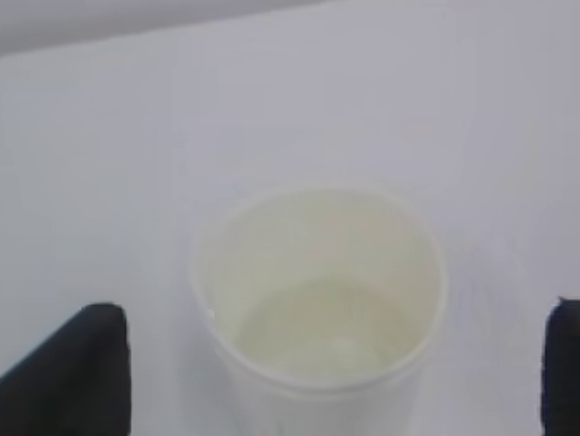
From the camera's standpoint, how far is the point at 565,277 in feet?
1.151

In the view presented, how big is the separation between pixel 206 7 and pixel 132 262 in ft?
0.696

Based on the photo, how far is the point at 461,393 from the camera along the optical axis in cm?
31.6

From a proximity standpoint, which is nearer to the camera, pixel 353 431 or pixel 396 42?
pixel 353 431

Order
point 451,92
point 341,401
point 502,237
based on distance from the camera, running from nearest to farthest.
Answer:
1. point 341,401
2. point 502,237
3. point 451,92

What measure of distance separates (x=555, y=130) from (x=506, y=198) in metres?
0.059

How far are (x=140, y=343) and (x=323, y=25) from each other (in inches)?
9.54

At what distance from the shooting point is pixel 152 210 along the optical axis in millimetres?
394

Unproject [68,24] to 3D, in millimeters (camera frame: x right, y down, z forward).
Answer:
(-137, -120, 506)

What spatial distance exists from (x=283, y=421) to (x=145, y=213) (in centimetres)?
17.5

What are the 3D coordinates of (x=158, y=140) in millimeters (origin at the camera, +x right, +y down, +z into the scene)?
(-69, -41, 429)

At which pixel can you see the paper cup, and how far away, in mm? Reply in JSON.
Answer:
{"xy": [321, 351], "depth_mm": 328}

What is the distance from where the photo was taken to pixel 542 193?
38.6 centimetres

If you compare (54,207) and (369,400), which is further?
(54,207)

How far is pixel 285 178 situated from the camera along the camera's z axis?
0.404m

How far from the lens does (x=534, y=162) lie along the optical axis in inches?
15.79

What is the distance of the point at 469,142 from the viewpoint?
413mm

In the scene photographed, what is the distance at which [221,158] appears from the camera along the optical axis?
0.416 m
